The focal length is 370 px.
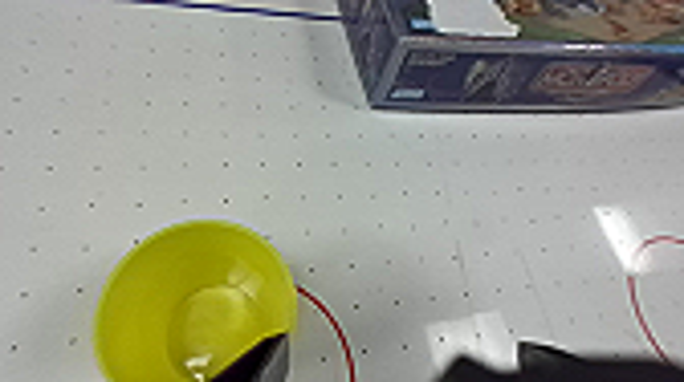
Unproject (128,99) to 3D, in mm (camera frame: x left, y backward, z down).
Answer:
(149, -258, -64)

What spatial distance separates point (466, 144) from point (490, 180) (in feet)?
0.120

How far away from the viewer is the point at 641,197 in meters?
0.322

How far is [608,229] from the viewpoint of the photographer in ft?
0.975

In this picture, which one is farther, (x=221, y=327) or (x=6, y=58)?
(x=6, y=58)

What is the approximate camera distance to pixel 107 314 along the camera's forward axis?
0.129 metres

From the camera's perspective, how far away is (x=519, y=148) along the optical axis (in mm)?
317

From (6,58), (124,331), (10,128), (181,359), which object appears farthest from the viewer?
(6,58)

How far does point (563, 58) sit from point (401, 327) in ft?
0.784

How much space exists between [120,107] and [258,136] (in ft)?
0.311

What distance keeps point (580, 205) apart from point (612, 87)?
118mm

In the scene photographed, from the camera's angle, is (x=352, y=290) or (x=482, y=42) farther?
(x=482, y=42)

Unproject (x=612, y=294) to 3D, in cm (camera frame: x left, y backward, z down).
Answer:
(-20.0, -27.0, 7.7)

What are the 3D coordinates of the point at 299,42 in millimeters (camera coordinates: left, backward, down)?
(36, -318, -129)

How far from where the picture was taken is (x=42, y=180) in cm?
22.0

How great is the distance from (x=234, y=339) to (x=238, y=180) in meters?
0.100

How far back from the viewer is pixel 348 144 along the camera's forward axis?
281mm

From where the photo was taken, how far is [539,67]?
11.36 inches

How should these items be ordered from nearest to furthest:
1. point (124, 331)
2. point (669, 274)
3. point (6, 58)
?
point (124, 331) → point (6, 58) → point (669, 274)

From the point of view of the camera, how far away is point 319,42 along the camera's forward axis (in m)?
0.324

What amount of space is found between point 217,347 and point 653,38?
1.345 ft

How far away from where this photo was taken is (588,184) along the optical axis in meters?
0.315

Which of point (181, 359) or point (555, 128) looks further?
point (555, 128)
